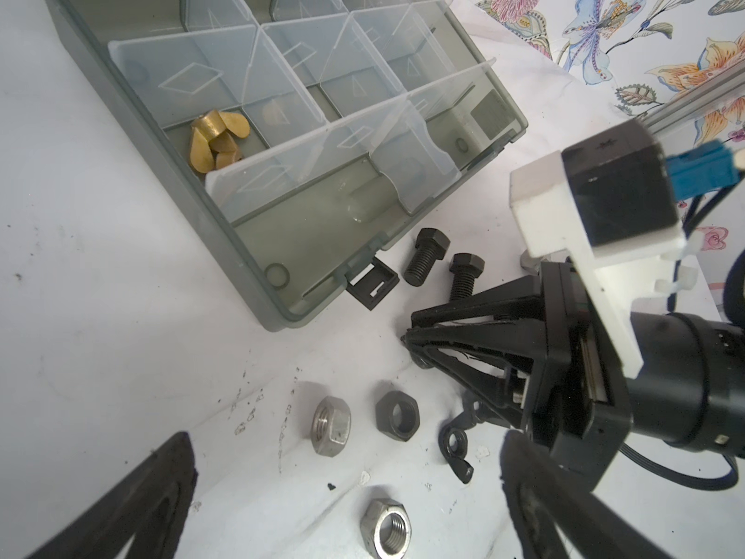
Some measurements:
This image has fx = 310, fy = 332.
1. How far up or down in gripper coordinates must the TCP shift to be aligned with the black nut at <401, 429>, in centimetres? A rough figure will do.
The up/down move of the end effector in its own frame that lines it up with the black nut at <401, 429> is 7 centimetres down.
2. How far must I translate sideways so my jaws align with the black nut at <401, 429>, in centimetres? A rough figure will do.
Probably 3 centimetres right.
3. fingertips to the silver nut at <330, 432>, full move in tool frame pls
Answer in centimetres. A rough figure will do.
It's 1 centimetre left, 5 centimetres down and 4 centimetres forward in the gripper's frame.
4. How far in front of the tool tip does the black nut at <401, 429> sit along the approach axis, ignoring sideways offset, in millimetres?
Looks like 64 millimetres.
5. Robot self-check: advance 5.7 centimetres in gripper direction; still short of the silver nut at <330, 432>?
No
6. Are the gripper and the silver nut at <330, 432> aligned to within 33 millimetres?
No
